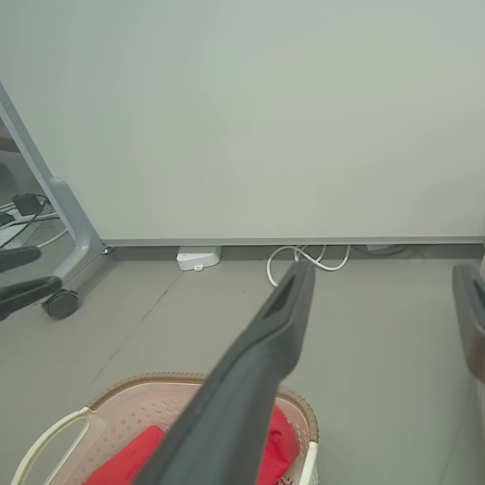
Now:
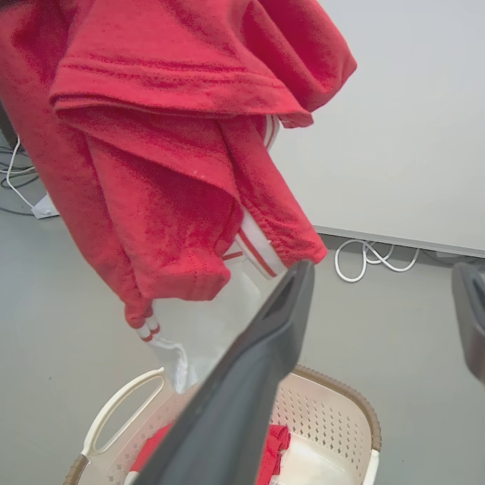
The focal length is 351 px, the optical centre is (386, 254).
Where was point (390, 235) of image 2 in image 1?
[320, 236]
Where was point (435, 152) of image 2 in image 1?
[344, 149]
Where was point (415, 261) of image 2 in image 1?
[348, 258]
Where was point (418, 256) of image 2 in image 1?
[350, 253]
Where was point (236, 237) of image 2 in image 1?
moved
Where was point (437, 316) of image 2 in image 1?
[373, 306]
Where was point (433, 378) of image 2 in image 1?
[375, 366]
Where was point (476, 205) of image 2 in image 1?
[392, 194]
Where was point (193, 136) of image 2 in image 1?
moved
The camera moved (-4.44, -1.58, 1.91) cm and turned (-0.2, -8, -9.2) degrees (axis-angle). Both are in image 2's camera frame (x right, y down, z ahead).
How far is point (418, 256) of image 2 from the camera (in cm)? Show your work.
Same point in image 1: (350, 253)
Lens distortion: small
Corrected for the turn = (350, 253) rotated by (0.2, 8, 9.2) degrees = (400, 250)
Disparity in x = 400 - 418 = -18 px
Pixels from centre = 400 - 386 = 14 px
Depth = (focal length · move right - pixels from centre · move ahead) / disparity = (351 · (-4.44) - 14 · 1.91) / (-18) = (-1558.44 - 26.74) / (-18) = -1585.18 / (-18) = 88.1 cm
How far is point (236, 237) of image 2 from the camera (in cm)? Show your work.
Same point in image 1: it moved, so can't triangulate
Estimated depth ≈ 17.9 cm
